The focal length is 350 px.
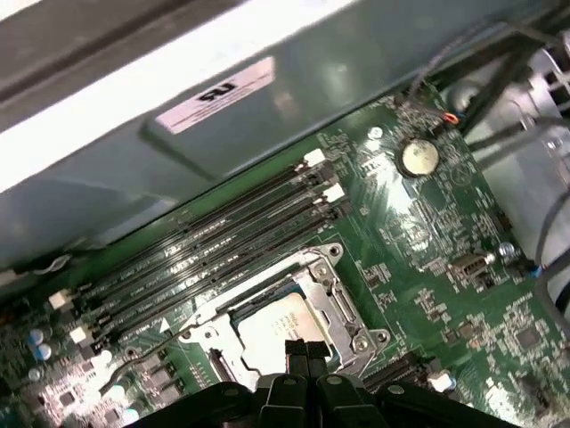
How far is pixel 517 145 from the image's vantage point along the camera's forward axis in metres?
0.22

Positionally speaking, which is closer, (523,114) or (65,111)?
(65,111)

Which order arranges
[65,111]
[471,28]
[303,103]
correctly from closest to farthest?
[65,111] < [303,103] < [471,28]

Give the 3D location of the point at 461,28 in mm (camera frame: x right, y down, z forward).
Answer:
(77, -83, 152)

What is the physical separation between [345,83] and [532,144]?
5.95 inches

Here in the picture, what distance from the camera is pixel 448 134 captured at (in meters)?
0.20

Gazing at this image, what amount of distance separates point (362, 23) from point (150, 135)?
0.06m

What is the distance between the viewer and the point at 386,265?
0.20 metres

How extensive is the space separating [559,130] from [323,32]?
203 millimetres

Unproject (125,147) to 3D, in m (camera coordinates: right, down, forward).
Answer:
(-0.039, -0.017, 0.085)

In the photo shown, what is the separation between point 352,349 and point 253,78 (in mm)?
156

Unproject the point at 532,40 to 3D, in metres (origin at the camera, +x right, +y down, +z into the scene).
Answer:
(0.141, -0.101, 0.198)

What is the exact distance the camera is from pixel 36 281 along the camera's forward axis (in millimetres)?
183

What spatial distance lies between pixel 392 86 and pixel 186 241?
141mm

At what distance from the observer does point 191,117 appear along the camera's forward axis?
0.09 m

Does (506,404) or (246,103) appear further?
(506,404)

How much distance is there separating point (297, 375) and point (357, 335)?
0.286 feet

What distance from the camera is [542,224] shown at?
217 mm

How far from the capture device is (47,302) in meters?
0.19

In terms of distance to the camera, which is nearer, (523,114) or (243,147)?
(243,147)

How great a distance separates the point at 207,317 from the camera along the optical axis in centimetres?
19.3

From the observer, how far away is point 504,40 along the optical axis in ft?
0.70

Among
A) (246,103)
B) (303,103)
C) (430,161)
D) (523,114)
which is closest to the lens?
(246,103)
